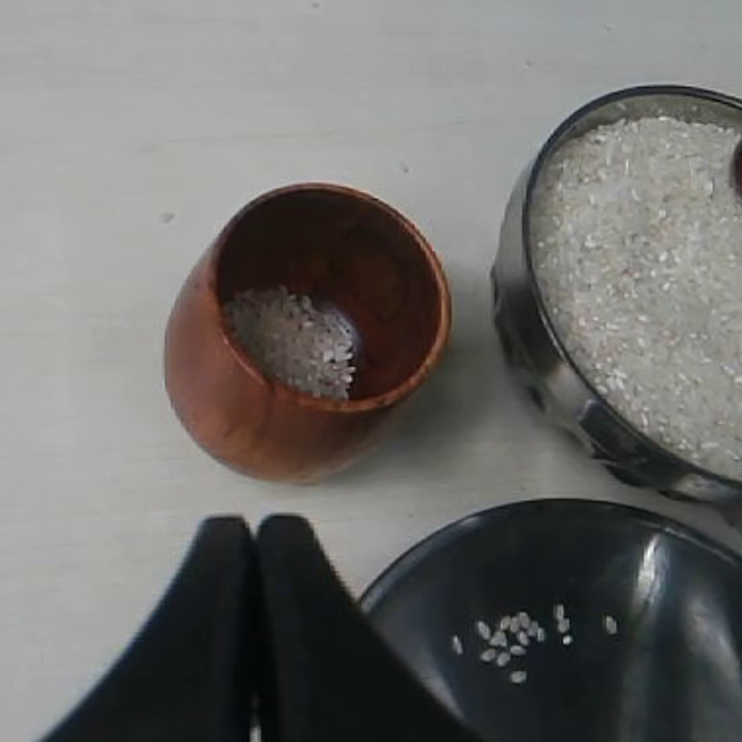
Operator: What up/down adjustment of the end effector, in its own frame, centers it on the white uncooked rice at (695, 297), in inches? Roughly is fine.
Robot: 1 inch down
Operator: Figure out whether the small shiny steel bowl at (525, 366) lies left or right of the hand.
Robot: Right
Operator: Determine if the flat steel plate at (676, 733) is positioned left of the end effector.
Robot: No
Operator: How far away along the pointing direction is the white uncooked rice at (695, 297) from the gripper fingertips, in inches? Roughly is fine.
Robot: ~7 inches
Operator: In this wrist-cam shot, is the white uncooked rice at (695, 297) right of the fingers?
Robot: Yes
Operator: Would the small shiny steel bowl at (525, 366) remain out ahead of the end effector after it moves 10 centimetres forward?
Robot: Yes
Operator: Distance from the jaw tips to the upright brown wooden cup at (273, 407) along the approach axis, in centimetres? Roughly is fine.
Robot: ~12 centimetres
